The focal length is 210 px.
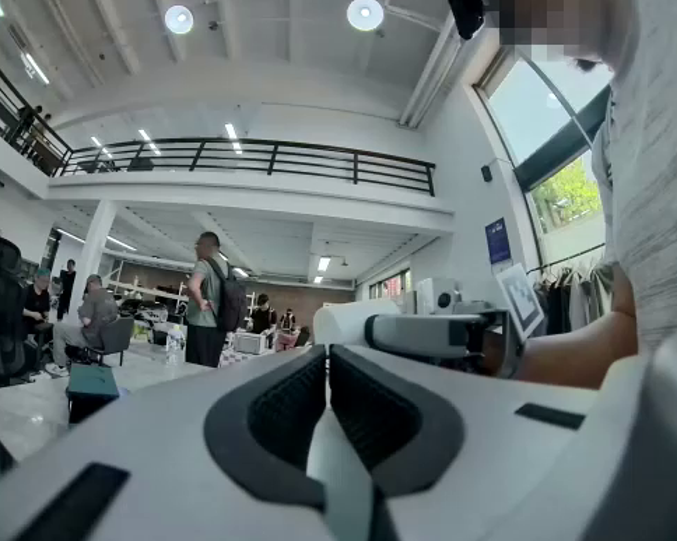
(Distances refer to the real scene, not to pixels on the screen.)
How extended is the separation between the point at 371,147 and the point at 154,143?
3871mm

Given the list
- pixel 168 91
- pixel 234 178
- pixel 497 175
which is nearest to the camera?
pixel 497 175

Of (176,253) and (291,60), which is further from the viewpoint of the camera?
(176,253)

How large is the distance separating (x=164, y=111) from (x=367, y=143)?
562.3 cm

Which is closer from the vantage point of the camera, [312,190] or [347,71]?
[312,190]

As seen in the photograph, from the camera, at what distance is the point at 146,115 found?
3576mm

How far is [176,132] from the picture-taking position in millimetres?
4404

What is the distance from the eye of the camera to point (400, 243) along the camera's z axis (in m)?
4.03

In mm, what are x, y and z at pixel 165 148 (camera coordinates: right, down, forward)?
(-2958, -1997, 2576)

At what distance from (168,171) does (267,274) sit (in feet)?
12.10

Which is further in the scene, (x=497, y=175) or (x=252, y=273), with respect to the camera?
(x=252, y=273)

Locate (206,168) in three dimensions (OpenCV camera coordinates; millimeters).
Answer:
(-2000, -1501, 2608)

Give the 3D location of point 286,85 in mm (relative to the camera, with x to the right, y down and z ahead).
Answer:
(-989, -3532, 3073)

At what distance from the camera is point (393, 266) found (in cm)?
454.7

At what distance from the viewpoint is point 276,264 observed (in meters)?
5.45

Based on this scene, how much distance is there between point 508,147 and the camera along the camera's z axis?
6.484 feet

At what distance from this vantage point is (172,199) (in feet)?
7.37

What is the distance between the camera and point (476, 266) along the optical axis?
7.567 ft

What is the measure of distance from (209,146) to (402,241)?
3.83m

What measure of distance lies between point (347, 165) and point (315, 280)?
3.29 metres

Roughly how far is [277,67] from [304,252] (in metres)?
4.08

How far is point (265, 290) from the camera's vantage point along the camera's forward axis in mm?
5344

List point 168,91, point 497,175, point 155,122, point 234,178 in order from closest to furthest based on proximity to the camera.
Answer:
point 497,175
point 234,178
point 168,91
point 155,122
